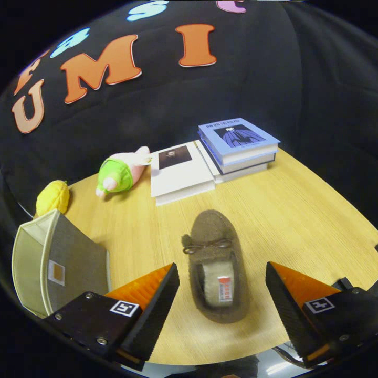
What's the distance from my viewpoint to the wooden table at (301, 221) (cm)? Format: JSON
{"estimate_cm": 28.9}
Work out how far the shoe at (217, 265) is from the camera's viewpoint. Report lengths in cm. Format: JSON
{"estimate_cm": 21.2}
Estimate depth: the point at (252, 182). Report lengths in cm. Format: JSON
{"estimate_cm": 43.1}
